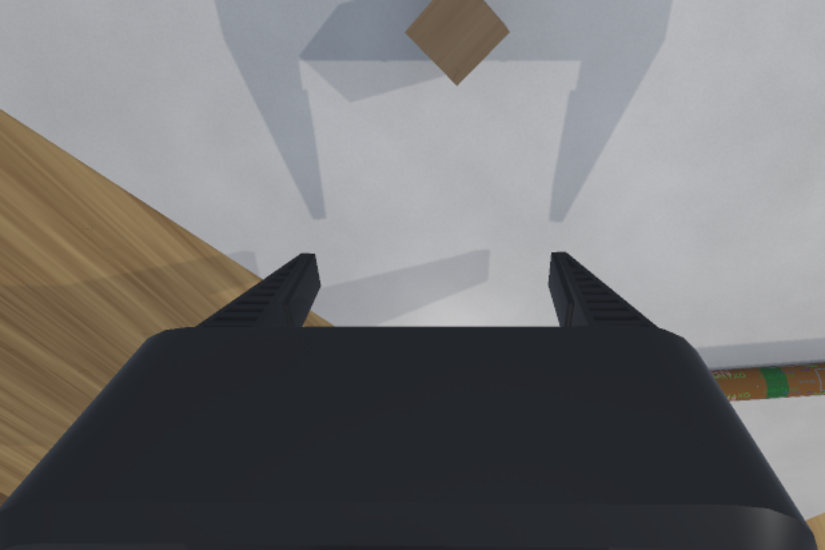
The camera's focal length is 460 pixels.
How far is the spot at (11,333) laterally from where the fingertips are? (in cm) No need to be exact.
18 centimeters left

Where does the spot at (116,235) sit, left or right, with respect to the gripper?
left

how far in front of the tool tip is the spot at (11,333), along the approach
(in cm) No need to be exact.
~2 centimeters

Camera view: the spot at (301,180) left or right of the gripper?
left

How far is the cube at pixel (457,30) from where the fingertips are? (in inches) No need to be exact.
~3 inches

